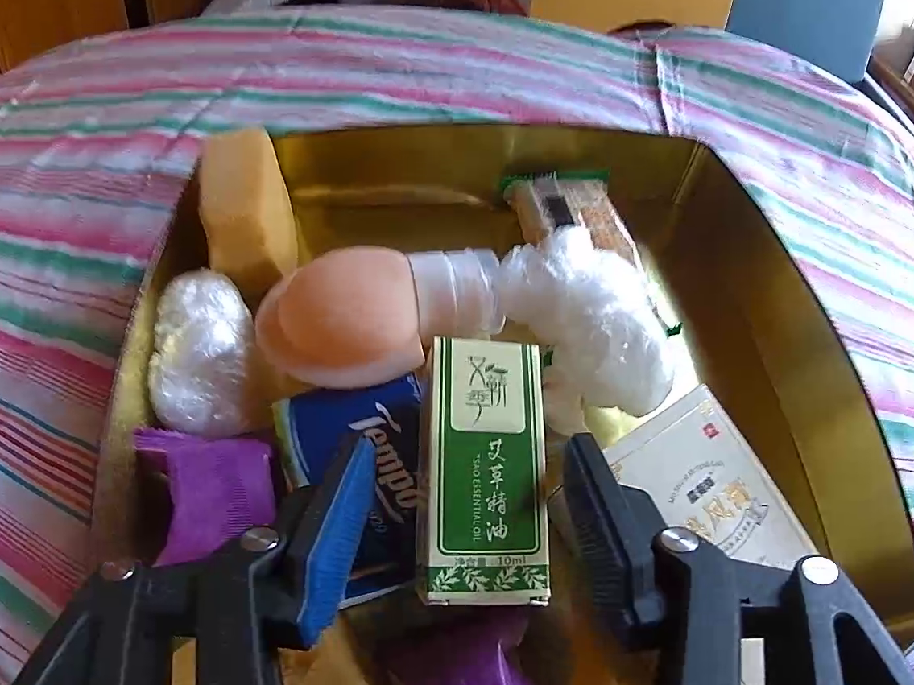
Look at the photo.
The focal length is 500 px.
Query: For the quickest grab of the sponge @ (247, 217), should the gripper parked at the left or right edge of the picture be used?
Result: left
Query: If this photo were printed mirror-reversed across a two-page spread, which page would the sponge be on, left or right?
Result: right
